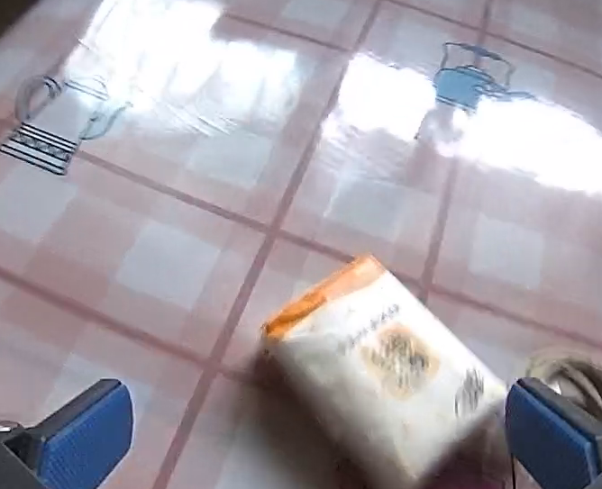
Between pixel <405, 439> and the glossy pink checked tablecloth at <162, 162>, the one more in the foreground is pixel <405, 439>.
Pixel <436, 259> is more remote from the camera than pixel <316, 455> by 5.4 cm.
The glossy pink checked tablecloth at <162, 162> and pixel <350, 287> are 10.2 cm apart.
From the lens, pixel <280, 43> is about 33.8 cm away.
Along the camera's viewing axis, pixel <350, 287> is 23.0 cm out.
The camera sees pixel <563, 1> at a depth of 41.4 cm.
The range from the camera to pixel <384, 63> is 34.1 cm.
